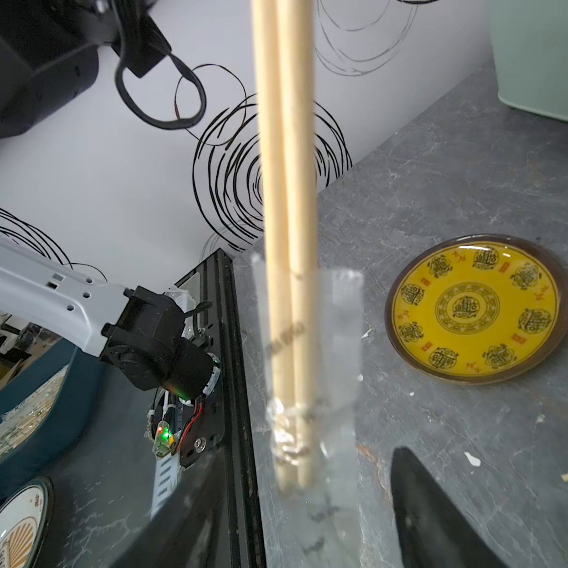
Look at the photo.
lateral delta fingertips to the yellow plate at x=477, y=310
Reply in plain English. Maybe 15 cm right.
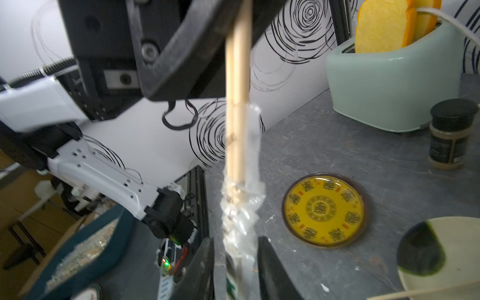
lateral delta fingertips to the yellow plate at x=324, y=205
Reply in plain English. Maybe 17 cm right.
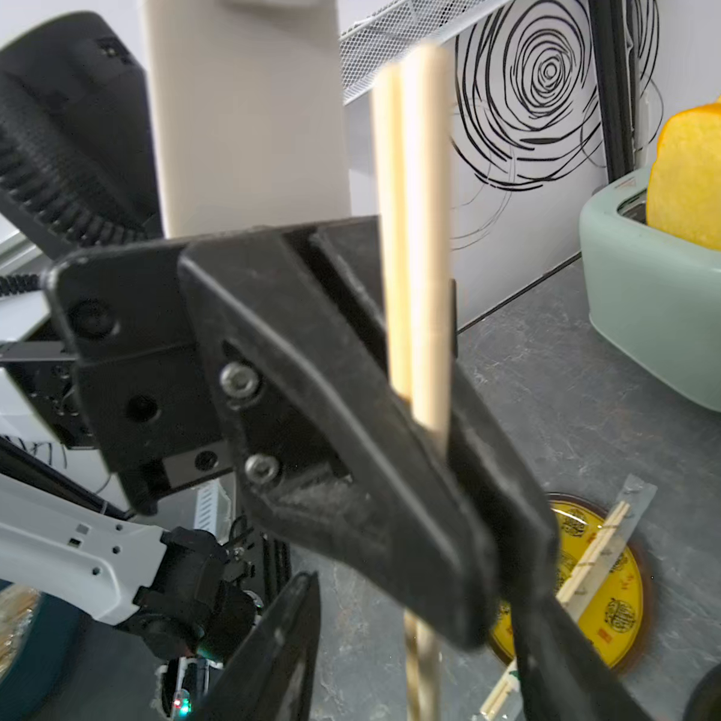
lateral delta fingertips to the yellow plate at x=611, y=622
Reply in plain English. Maybe 16 cm right.
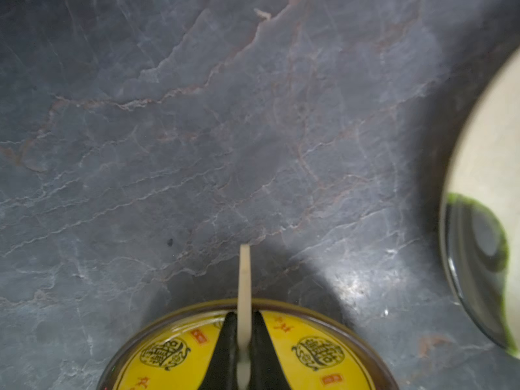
lateral delta fingertips to the cream plate at x=499, y=202
Reply in plain English. Maybe 12 cm right.
